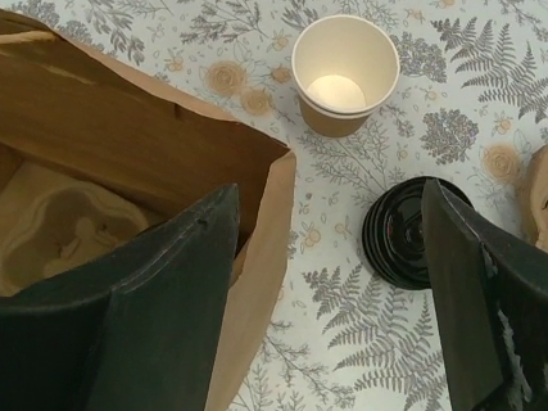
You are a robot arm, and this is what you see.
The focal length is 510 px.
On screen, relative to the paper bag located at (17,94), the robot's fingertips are lower.
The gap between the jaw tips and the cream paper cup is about 13 inches.
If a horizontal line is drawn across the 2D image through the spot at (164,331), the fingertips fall above it.
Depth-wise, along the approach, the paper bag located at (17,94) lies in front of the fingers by 4 inches.
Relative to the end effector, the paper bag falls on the left.
